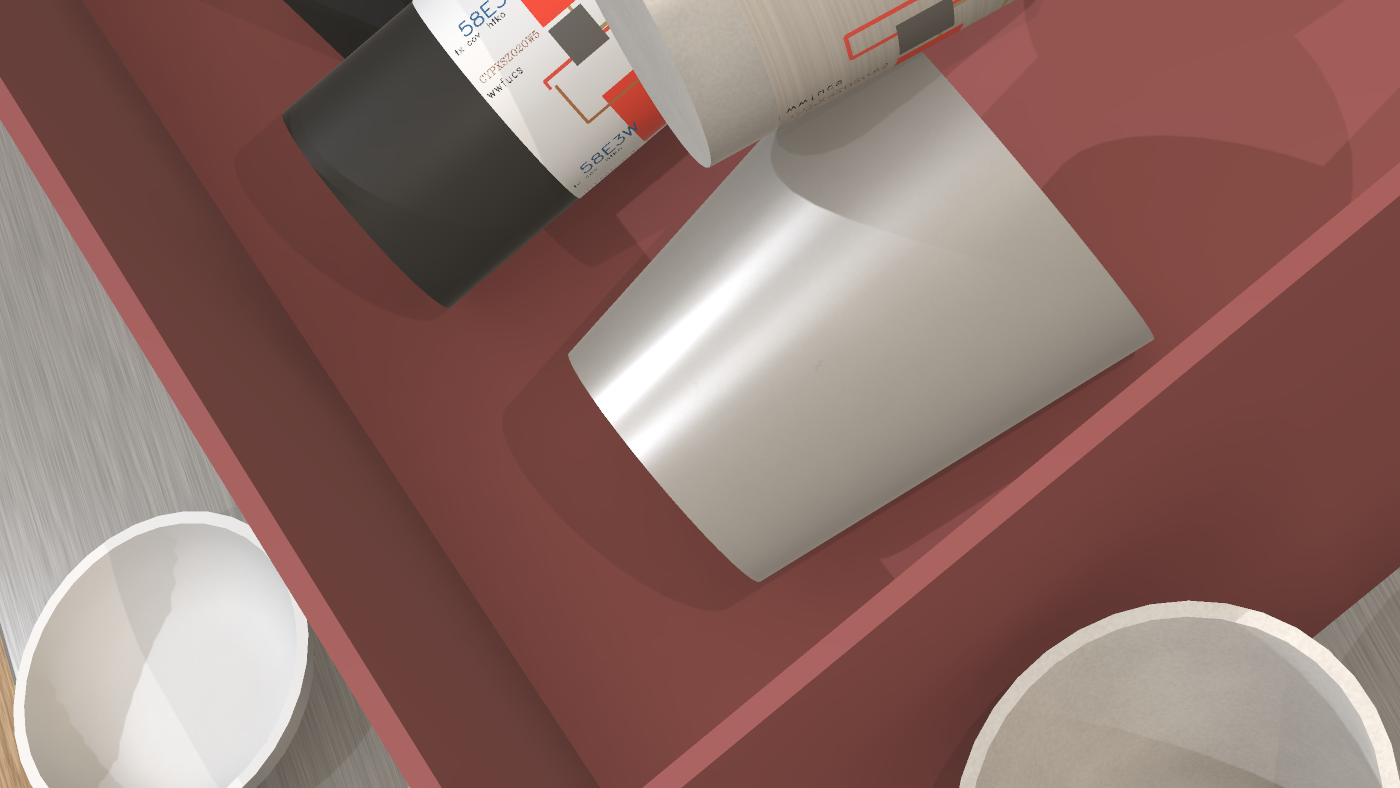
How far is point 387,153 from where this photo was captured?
2.367 feet

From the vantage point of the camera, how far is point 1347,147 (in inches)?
27.03

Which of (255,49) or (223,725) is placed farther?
(255,49)

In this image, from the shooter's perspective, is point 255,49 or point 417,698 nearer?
point 417,698

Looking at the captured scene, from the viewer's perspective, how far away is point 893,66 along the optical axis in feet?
2.03

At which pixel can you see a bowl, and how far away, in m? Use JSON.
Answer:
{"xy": [165, 663], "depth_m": 0.761}

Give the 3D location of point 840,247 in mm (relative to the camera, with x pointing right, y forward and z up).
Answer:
(28, 631, 29)

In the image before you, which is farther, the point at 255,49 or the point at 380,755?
the point at 255,49

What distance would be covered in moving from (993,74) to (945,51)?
14 millimetres

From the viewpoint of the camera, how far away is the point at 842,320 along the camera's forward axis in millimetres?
631

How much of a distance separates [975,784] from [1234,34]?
0.21 m

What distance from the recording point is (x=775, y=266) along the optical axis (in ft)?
2.08

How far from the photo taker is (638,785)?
0.70 meters

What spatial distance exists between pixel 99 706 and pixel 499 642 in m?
0.11

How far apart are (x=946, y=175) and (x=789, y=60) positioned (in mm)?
47

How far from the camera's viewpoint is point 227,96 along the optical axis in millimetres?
826

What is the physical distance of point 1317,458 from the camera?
0.60 meters

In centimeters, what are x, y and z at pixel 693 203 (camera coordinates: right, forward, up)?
(-0.2, 75.2, 4.5)
